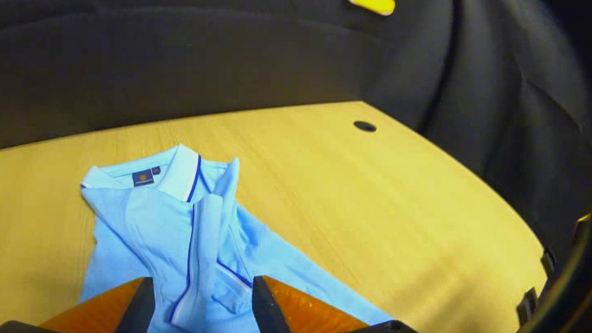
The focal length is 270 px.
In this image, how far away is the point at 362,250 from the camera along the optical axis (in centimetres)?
26.0

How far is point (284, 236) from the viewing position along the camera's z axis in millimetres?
256

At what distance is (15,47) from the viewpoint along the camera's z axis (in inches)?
6.27

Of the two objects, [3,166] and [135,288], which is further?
[3,166]

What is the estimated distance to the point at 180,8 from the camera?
11.28 inches

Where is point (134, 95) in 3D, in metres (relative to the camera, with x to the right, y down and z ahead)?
(-0.254, -0.136, 0.349)

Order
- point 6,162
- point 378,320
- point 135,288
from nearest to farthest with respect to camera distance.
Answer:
point 135,288 < point 378,320 < point 6,162

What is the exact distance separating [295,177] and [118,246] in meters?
0.231

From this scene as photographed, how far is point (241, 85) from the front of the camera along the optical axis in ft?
1.465

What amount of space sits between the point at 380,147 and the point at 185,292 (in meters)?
0.412

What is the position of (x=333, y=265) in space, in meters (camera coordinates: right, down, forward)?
(0.043, 0.106, 0.237)

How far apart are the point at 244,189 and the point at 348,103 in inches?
17.80

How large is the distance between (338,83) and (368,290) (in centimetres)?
50.0

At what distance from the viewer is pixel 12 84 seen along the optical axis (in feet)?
0.626

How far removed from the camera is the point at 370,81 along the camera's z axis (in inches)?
25.01

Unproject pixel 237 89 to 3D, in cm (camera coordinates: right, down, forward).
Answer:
(-10.0, -16.0, 44.8)

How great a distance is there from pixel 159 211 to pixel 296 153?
228 mm

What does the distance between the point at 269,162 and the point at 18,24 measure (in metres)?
0.433

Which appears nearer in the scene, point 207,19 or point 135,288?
point 135,288

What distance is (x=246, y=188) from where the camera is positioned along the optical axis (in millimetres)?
308

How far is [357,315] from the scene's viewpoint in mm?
185

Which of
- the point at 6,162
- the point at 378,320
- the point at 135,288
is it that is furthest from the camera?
the point at 6,162

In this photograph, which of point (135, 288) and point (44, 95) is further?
point (44, 95)
